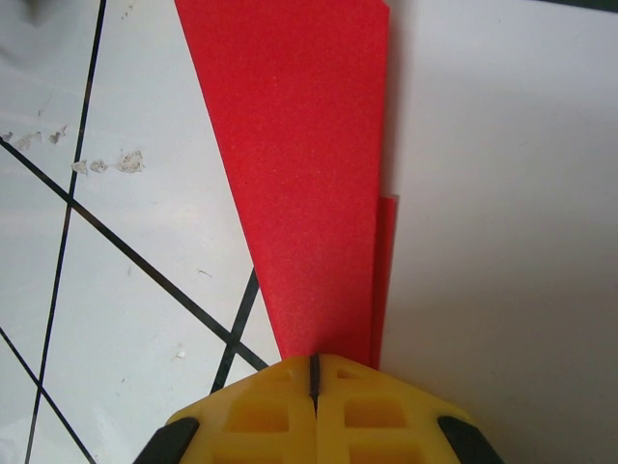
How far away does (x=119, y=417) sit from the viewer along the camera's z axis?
145 millimetres

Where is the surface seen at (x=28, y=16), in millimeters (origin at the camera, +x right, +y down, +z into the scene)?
(-113, -88, 152)

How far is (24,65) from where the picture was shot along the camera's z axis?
0.158m

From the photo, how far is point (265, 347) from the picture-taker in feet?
0.331

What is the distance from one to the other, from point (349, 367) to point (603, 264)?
1.96 inches

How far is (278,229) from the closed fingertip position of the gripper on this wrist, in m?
0.037

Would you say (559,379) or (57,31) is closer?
(559,379)

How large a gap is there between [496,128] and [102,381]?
0.160m

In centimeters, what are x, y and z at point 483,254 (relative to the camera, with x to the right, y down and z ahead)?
(3.2, 0.3, 7.0)

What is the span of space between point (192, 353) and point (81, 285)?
66mm

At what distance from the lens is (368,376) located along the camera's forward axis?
77 millimetres

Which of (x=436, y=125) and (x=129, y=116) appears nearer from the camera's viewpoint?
(x=436, y=125)

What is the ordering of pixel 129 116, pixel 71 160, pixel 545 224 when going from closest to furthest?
pixel 545 224, pixel 129 116, pixel 71 160

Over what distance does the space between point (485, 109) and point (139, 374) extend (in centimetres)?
13.4

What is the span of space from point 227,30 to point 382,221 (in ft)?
0.207

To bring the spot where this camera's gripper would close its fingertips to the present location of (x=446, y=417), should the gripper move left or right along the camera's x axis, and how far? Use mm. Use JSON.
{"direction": "right", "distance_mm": 21}

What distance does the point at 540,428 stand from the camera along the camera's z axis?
67 millimetres

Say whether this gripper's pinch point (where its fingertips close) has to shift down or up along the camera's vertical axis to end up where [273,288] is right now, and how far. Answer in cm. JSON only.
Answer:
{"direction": "up", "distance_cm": 2.1}

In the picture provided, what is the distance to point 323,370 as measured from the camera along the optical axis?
0.263ft

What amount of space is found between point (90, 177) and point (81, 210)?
0.048 ft

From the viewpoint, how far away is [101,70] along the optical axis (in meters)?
0.129

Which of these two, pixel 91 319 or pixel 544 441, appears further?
pixel 91 319

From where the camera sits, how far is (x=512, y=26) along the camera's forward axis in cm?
6.4

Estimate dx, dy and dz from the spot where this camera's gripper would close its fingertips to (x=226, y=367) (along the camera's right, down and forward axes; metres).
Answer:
(-0.026, 0.003, 0.016)

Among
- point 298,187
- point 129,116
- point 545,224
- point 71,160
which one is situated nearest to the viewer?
point 545,224

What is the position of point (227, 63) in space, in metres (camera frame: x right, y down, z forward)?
(-0.021, -0.045, 0.098)

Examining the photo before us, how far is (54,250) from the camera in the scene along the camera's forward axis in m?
0.161
